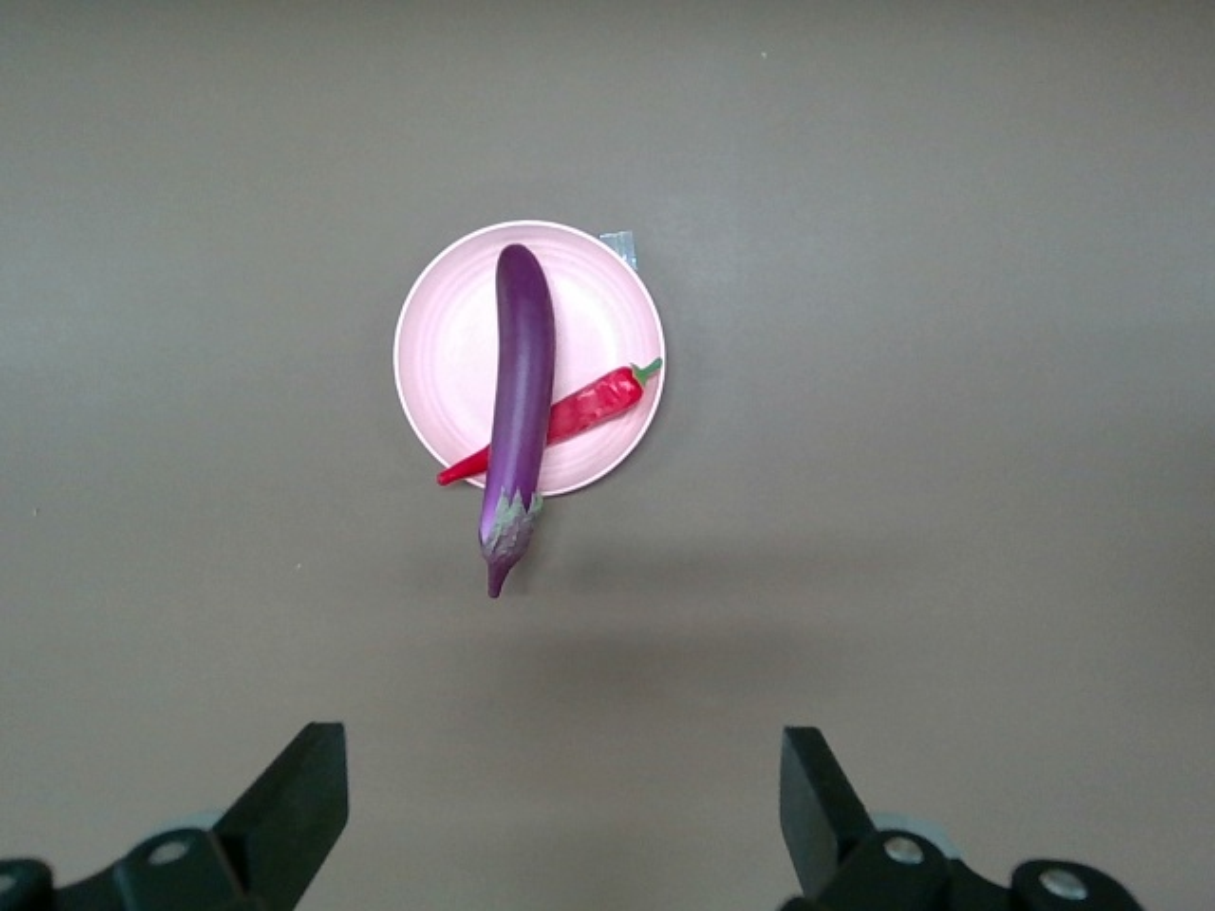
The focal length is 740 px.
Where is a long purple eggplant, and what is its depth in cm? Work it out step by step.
Location: (513, 503)
Edges: (509, 569), (529, 251)
Apparent size = √((529 − 509)² + (569 − 251)²) = 319 px
Physical size ≈ 22.5 cm
Depth = focal length × physical size / apparent size = 740 × 22.5 / 319 = 52.2 cm
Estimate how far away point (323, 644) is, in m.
0.58
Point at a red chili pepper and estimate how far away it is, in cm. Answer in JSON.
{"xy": [614, 393], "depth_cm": 51.5}
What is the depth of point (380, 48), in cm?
53.6
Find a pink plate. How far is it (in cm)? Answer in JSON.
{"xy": [445, 359], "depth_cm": 54.7}
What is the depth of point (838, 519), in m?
0.55
